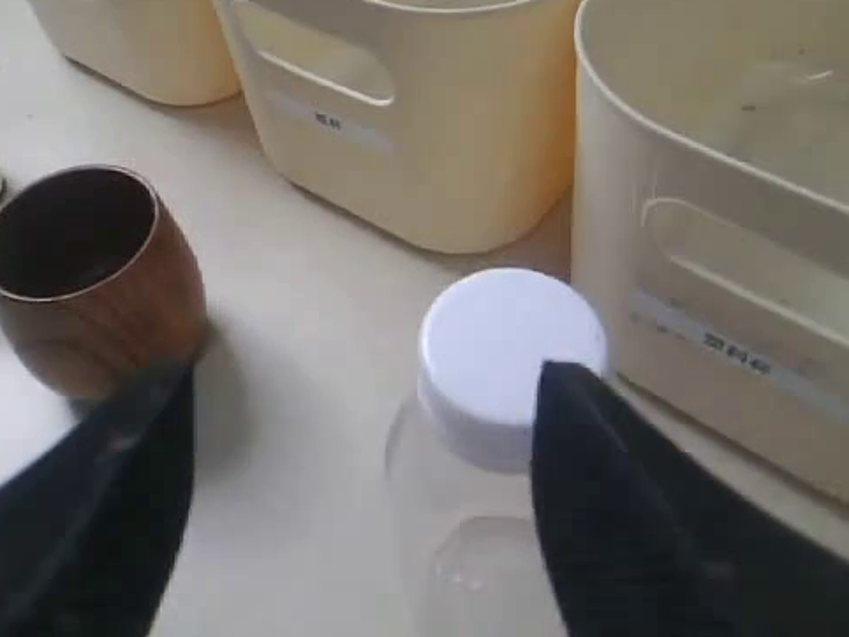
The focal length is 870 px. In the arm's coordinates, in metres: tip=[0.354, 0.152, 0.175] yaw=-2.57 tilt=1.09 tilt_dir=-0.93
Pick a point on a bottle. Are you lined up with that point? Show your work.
Bottle: pixel (458, 442)
Going straight down, the gripper lands: below the picture
Error right in the picture ≈ 0.012 m
Error up in the picture ≈ 0.023 m
Picture right, in the arm's axes = (cos(yaw), sin(yaw)) = (cos(-2.57), sin(-2.57)) = (-0.841, -0.541)
Picture up, in the arm's axes = (-sin(yaw), cos(yaw)) = (0.541, -0.841)
Move = error right * picture right + error up * picture up = 0.012 * (-0.841, -0.541) + 0.023 * (0.541, -0.841) = (0.002, -0.026) m
Goal = tip + move = (0.354, 0.152) + (0.002, -0.026) = (0.356, 0.126) m
Distance to move = sqrt(0.002^2 + (-0.026)^2) = 0.026 m
Lined up (within 0.02 m)? 0.026 >= 0.02, so no
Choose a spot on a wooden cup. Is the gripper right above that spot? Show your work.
Wooden cup: pixel (87, 261)
Going straight down, the gripper lands: below the picture
Error right in the picture ≈ -0.139 m
Error up in the picture ≈ 0.164 m
Picture right, in the arm's axes = (cos(yaw), sin(yaw)) = (cos(-2.57), sin(-2.57)) = (-0.841, -0.541)
Picture up, in the arm's axes = (-sin(yaw), cos(yaw)) = (0.541, -0.841)
Move = error right * picture right + error up * picture up = -0.139 * (-0.841, -0.541) + 0.164 * (0.541, -0.841) = (0.206, -0.063) m
Goal = tip + move = (0.354, 0.152) + (0.206, -0.063) = (0.560, 0.089) m
Distance to move = sqrt(0.206^2 + (-0.063)^2) = 0.215 m
Lined up (within 0.02 m)? 0.215 >= 0.02, so no
